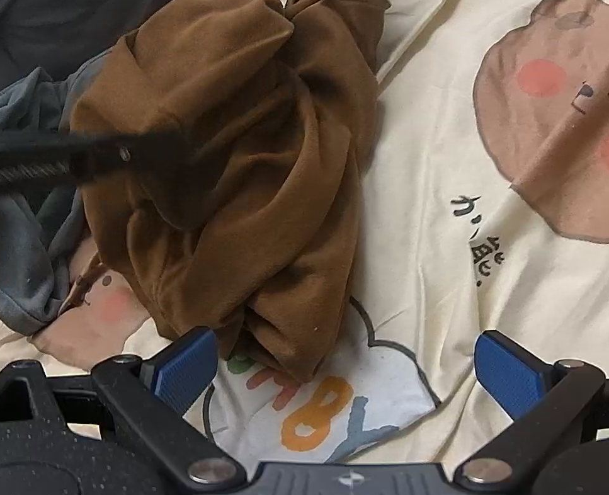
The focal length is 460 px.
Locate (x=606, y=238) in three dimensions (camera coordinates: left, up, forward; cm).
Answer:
(-16.4, 0.3, 21.9)

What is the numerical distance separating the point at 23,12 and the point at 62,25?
0.071 m

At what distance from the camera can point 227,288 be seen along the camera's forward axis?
25.4cm

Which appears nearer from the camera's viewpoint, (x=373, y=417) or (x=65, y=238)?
(x=373, y=417)

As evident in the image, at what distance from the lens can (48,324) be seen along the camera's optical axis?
41.0 cm

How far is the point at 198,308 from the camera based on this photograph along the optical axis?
0.256 meters

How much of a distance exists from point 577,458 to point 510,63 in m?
0.321

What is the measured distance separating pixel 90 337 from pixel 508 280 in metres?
0.335

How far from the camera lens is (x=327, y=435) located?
24.1 cm

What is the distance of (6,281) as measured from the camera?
0.398 m

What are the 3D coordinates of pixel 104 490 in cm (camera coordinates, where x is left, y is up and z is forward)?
(2.7, -3.2, 5.2)

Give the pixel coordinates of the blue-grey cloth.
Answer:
(26, 201)

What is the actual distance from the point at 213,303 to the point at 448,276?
0.130 metres

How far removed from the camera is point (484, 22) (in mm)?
336

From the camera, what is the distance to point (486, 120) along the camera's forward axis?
29.3 centimetres

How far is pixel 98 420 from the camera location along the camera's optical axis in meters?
0.085

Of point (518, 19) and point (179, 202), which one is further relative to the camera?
point (518, 19)

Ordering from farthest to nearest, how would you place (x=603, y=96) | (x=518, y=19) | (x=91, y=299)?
(x=91, y=299)
(x=518, y=19)
(x=603, y=96)
